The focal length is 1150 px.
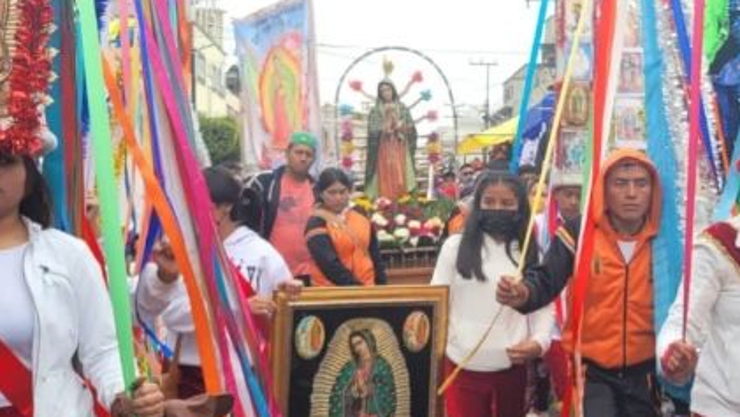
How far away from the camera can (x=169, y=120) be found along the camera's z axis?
381cm

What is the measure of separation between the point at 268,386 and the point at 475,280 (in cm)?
112

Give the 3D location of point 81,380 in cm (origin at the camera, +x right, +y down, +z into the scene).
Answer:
(-79, 48, 330)

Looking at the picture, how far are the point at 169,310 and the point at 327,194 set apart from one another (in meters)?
2.88

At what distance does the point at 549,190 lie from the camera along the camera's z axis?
21.3ft

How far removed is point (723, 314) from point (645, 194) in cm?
88

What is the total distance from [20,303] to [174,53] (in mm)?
1305

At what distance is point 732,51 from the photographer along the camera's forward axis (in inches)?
320

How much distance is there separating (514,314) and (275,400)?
113 centimetres

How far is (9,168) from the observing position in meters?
3.21

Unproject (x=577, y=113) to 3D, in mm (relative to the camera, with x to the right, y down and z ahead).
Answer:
(1175, -540, 6416)

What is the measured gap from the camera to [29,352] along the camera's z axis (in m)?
3.19

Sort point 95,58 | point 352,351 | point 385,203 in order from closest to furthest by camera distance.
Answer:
1. point 95,58
2. point 352,351
3. point 385,203

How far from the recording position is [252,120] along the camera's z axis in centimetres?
1167

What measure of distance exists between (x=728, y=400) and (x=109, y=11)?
115 inches

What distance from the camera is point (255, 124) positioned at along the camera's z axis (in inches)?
458

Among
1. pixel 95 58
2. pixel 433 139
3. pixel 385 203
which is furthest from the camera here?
pixel 433 139

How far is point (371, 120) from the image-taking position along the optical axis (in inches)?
547

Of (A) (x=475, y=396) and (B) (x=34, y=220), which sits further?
(A) (x=475, y=396)

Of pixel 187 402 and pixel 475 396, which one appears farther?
pixel 475 396

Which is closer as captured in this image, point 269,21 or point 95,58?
point 95,58

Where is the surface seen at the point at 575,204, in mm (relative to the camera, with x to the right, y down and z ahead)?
(1122, -19, 6176)

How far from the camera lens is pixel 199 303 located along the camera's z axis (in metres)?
3.73
